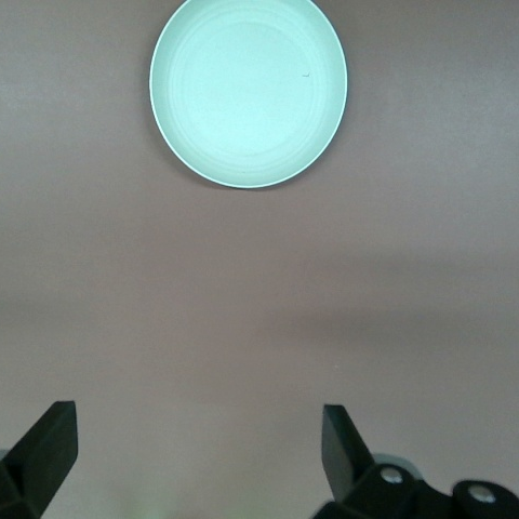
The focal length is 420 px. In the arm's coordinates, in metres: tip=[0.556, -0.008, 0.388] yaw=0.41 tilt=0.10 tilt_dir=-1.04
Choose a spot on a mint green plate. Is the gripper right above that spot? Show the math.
Mint green plate: at (248, 80)
Where the gripper would land: (215, 243)
Gap right in the picture ≈ 0.042 m
Gap up in the picture ≈ 0.198 m
Picture right, in the arm's axes = (cos(yaw), sin(yaw)) = (cos(0.41), sin(0.41)) = (0.917, 0.399)
Picture up, in the arm's axes = (-sin(yaw), cos(yaw)) = (-0.399, 0.917)
Move = gap right · picture right + gap up · picture up = 0.042 · (0.917, 0.399) + 0.198 · (-0.399, 0.917) = (-0.040, 0.198) m
Target = tip + move = (0.556, -0.008) + (-0.040, 0.198) = (0.516, 0.190) m
Distance to move = √((-0.040)² + 0.198²) = 0.202 m
Lined up (within 0.02 m)? 0.202 ≥ 0.02, so no
